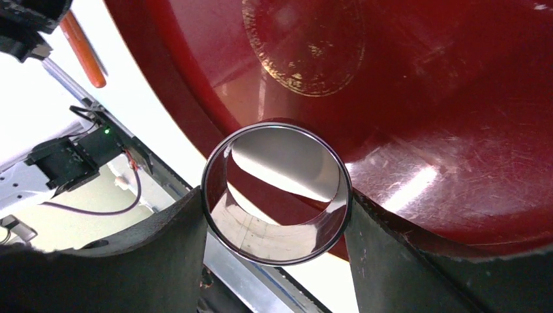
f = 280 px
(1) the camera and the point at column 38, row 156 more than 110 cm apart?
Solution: No
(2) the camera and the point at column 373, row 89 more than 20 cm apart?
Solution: No
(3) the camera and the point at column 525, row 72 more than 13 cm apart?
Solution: No
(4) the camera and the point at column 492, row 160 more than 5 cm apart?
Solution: Yes
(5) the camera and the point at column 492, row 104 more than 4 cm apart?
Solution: Yes
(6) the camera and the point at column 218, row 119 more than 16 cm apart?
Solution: Yes
